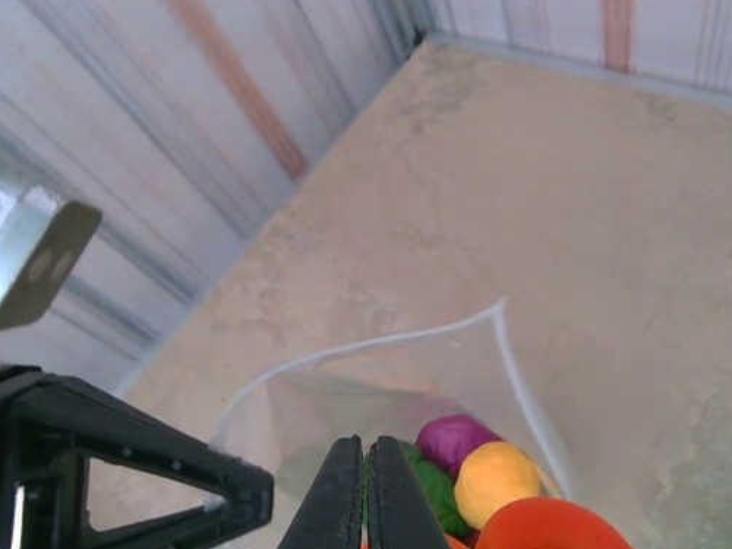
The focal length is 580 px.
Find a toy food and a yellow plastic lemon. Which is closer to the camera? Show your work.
Toy food: pixel (447, 439), depth: about 41.0 cm
Yellow plastic lemon: pixel (497, 475), depth: about 35.3 cm
Comparison: 35.3 < 41.0
Answer: yellow plastic lemon
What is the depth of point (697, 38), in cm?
55.7
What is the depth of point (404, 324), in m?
0.560
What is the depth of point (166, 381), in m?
0.637
